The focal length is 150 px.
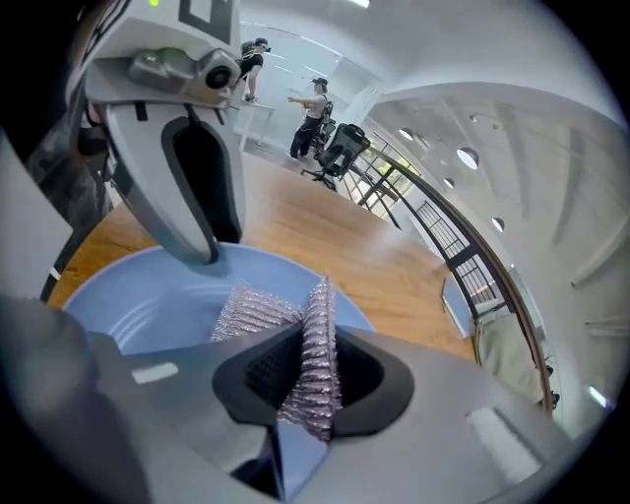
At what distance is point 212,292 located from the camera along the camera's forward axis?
0.103 metres

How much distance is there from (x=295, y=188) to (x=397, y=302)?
27.4 centimetres

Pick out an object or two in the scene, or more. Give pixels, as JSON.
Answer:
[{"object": "plate", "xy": [148, 305]}, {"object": "scrubber", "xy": [318, 339]}]

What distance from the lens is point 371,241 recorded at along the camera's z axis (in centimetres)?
29.0

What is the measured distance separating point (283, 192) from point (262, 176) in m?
0.055

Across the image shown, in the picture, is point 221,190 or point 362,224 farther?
point 362,224

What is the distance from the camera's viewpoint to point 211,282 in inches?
3.82

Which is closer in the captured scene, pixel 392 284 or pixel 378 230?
pixel 392 284

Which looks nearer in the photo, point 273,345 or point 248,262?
point 273,345

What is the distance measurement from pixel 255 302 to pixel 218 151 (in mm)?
122

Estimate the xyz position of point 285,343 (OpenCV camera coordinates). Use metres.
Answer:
(-0.018, 0.056, 0.083)

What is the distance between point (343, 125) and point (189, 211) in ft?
6.976

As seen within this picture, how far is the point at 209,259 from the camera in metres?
0.079

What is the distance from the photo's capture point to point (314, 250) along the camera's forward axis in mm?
192

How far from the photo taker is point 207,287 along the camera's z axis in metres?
0.095

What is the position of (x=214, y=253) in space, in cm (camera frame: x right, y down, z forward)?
(-6.2, 0.1, 8.1)

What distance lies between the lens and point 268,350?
2.58 inches

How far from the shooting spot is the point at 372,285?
20.5 cm
